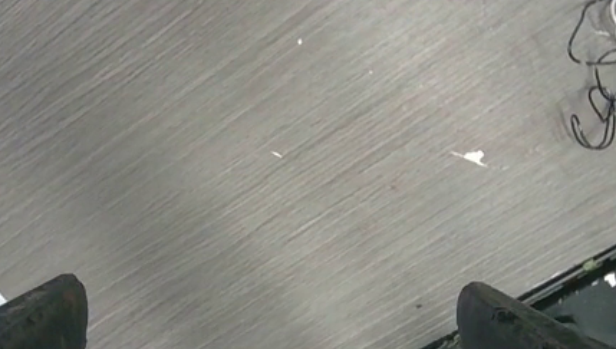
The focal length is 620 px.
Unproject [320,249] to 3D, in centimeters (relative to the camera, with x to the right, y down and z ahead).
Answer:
(0.8, 4.9, 40.7)

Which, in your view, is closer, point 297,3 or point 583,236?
point 297,3

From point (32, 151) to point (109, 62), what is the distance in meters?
0.080

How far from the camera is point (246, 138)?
38.8cm

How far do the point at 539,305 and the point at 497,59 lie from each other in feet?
0.544

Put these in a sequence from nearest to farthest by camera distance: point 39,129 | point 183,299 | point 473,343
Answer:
point 473,343
point 39,129
point 183,299

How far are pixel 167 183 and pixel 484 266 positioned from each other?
0.213 m

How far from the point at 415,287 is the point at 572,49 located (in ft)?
0.570

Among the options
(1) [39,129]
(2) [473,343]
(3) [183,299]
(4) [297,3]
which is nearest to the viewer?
(2) [473,343]

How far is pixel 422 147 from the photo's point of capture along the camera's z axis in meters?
0.387

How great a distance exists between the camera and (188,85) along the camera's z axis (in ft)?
1.246

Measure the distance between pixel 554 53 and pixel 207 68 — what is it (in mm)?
204

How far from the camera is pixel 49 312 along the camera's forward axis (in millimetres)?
120

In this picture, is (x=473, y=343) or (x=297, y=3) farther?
(x=297, y=3)

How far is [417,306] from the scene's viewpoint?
16.42 inches

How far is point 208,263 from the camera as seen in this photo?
412 millimetres

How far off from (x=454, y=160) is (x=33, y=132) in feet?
0.872

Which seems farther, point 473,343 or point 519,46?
point 519,46

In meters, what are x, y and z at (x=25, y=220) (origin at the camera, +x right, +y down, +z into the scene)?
(-0.190, 0.031, 0.407)

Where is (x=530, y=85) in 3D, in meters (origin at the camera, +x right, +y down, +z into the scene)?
(0.131, -0.052, 0.376)

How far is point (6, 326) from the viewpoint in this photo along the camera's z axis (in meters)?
0.103

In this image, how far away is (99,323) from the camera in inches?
16.78

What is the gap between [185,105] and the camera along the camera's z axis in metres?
0.383
